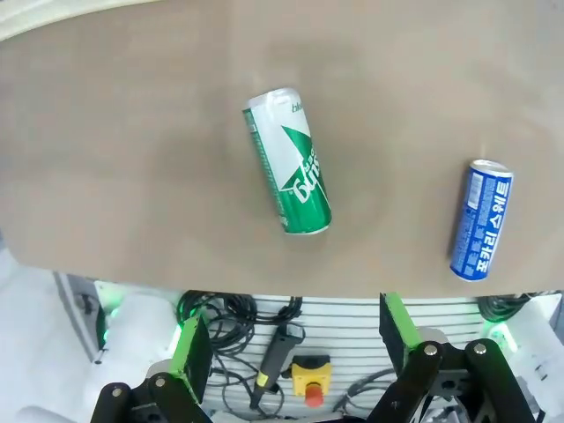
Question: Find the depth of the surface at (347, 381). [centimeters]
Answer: Roughly 67.6 centimeters

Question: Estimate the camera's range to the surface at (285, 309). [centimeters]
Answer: Roughly 58.5 centimeters

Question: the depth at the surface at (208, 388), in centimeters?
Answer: Roughly 66.5 centimeters

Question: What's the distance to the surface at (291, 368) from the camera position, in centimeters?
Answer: Roughly 62.9 centimeters

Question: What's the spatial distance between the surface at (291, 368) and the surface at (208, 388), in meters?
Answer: Roughly 0.212 meters

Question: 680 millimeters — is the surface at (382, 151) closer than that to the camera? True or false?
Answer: True

